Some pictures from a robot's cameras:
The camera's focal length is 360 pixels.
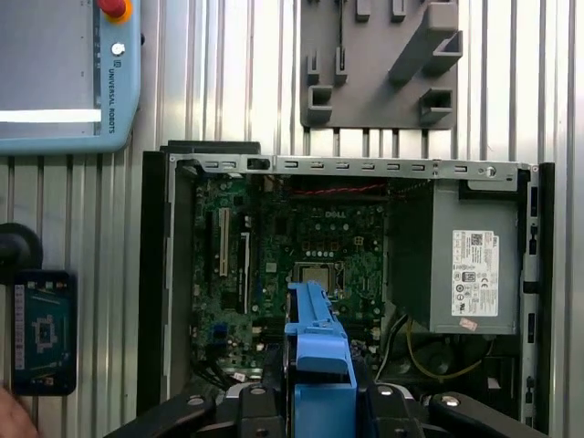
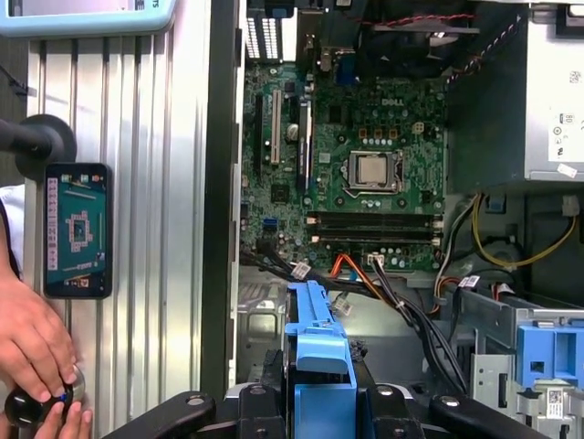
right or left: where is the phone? Left
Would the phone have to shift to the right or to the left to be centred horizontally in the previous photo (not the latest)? Right
